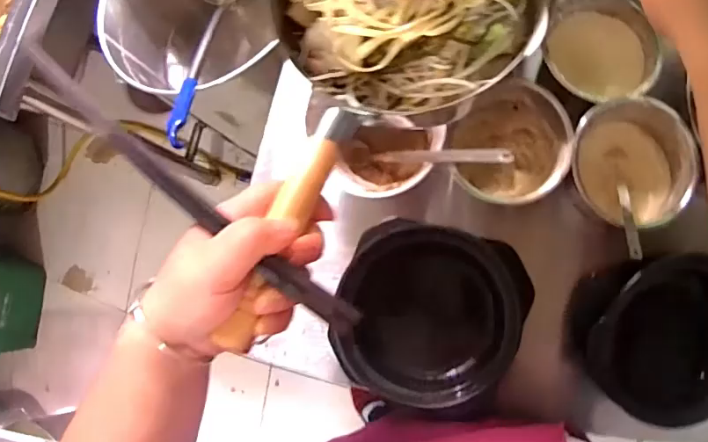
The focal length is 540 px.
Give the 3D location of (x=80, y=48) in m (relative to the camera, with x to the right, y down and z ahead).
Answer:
(-0.553, -0.313, 0.932)

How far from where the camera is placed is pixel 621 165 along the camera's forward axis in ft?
1.827

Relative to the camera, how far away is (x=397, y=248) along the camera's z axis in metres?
0.532

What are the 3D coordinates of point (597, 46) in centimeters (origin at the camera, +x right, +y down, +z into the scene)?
(27.6, -20.0, 55.3)

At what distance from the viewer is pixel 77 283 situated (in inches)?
65.84

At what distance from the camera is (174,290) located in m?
0.284

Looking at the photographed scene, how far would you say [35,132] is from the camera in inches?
61.32

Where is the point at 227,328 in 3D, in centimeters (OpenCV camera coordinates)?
(-7.0, 5.9, 28.8)

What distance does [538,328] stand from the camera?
698 millimetres

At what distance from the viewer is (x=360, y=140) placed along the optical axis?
617 mm

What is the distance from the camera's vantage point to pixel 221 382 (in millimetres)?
1521

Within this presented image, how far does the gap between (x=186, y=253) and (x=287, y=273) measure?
56 mm

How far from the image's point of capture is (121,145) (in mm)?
295
